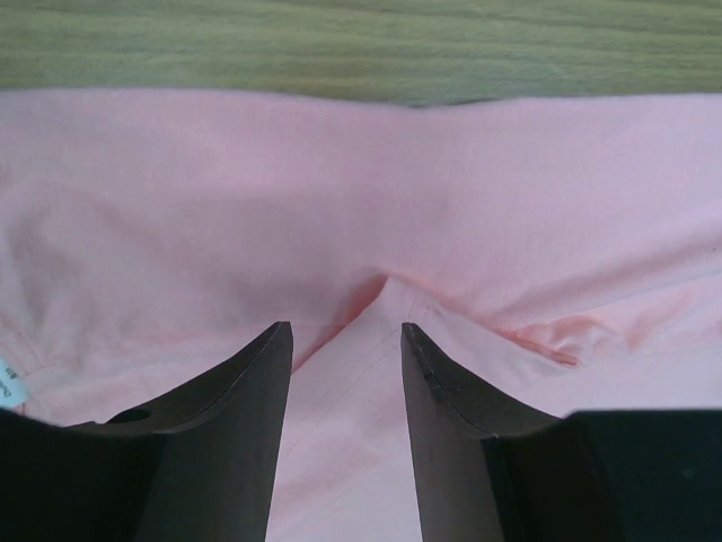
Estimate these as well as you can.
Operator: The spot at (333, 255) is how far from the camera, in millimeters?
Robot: 181mm or so.
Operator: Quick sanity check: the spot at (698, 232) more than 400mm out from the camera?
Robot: No
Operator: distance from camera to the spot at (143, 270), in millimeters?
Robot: Close to 168mm.
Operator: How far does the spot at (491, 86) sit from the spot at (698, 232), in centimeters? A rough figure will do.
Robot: Best guess: 12cm.
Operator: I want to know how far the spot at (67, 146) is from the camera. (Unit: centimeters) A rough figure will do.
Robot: It's about 15cm away.
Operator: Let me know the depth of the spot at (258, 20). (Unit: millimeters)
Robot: The camera is 153mm from the spot at (258, 20).
